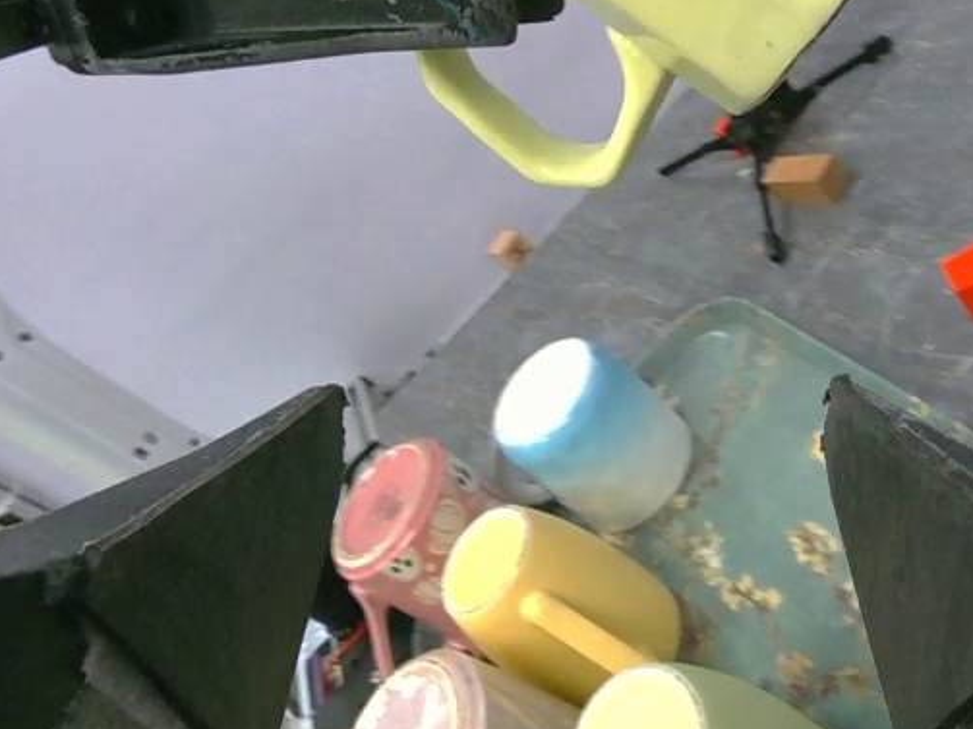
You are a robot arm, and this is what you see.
Viewing this photo on a small screen that starts at the top and scrolls down, which of the green mug located at <672, 718> or the pink mug located at <416, 497> comes into view last?
the green mug
To touch the pink mug located at <416, 497>, would the camera have to travel farther than the green mug located at <672, 718> is from it?
yes
Sweeping a vertical line from the image's left edge toward its right, would it reach the pink mug located at <416, 497> before the green mug located at <672, 718>?
yes
Would panning the wrist camera slightly left bring the green mug located at <672, 718> nearer the image centre?
no
